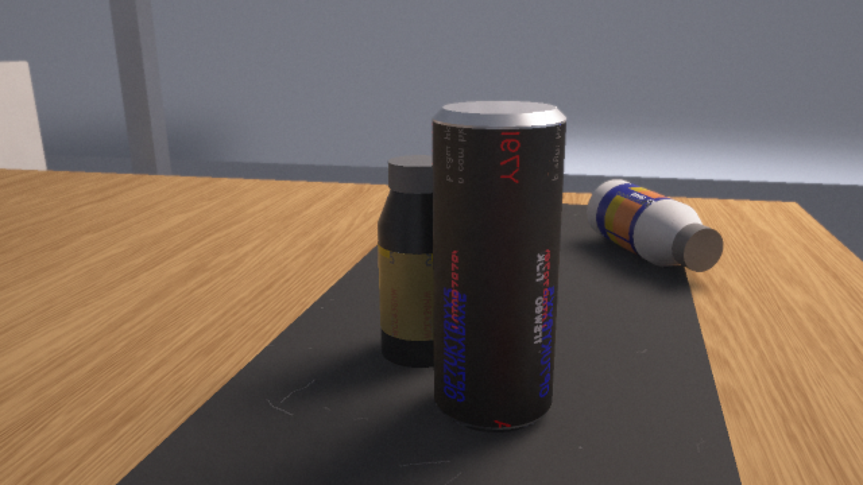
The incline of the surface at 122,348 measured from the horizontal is 0 degrees.
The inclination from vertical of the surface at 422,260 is 0 degrees.
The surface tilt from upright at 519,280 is 0 degrees.
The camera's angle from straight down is 72 degrees.
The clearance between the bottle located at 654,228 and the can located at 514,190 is 0.173 m.
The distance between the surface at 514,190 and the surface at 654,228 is 0.244 m.
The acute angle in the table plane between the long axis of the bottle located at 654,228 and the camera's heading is 16 degrees.
